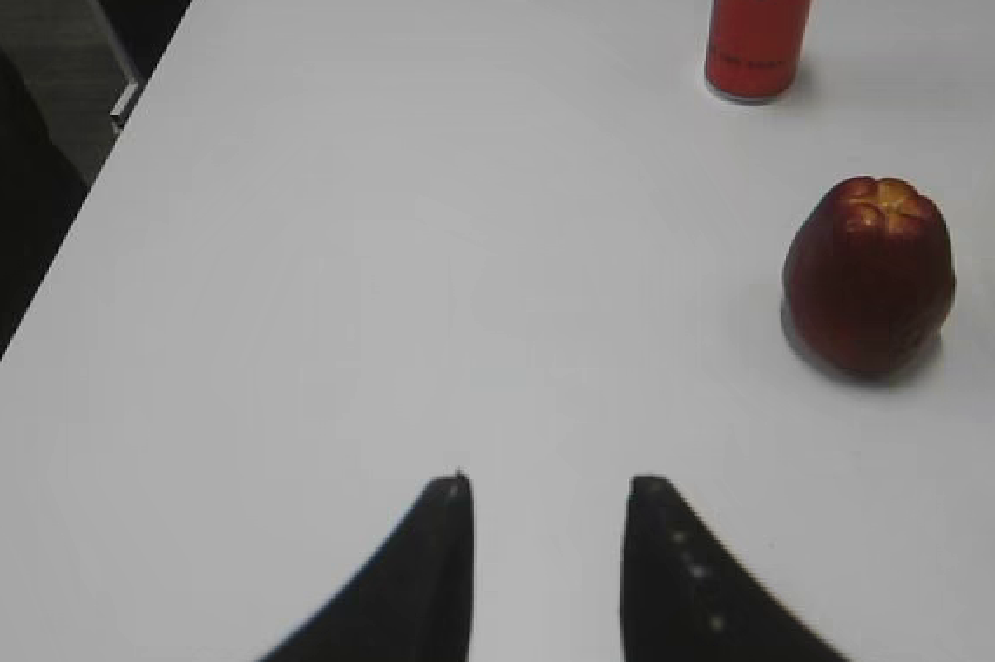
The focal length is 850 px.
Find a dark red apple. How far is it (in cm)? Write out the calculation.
Position in the image: (866, 277)
Edges: (864, 382), (874, 179)
Apparent size = sqrt((874 - 864)^2 + (382 - 179)^2) = 203 px
Real size ≈ 8.9 cm
Distance from the camera = focal length * real size / apparent size = 850 * 8.9 / 203 = 37.3 cm
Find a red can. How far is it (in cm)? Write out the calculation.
Position in the image: (764, 9)
Edges: (713, 4), (808, 15)
Apparent size = sqrt((808 - 713)^2 + (15 - 4)^2) = 96 px
Real size ≈ 5.2 cm
Distance from the camera = focal length * real size / apparent size = 850 * 5.2 / 96 = 46.0 cm
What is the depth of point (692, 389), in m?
0.382
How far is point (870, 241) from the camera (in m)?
0.340
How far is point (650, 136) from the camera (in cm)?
49.2
